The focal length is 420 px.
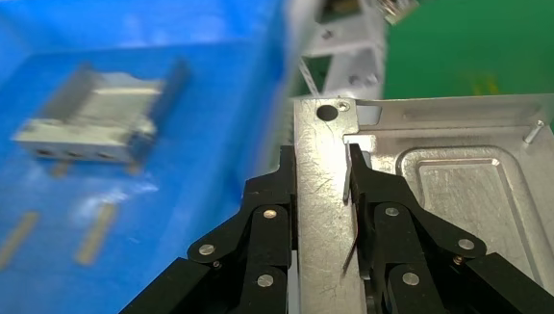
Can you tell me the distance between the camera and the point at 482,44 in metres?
0.83

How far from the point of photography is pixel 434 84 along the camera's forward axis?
815mm

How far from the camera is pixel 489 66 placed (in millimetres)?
787

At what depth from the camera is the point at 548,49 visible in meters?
0.76

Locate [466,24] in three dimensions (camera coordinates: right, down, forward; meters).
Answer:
(0.416, -0.290, 0.894)

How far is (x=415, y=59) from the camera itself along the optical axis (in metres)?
0.89

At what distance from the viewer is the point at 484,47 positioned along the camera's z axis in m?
0.83

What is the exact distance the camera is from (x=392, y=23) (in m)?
1.00

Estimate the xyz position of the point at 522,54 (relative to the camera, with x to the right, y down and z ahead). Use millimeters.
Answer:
(467, -195, 772)

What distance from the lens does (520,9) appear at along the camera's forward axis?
2.801 ft

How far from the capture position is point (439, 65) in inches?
33.27
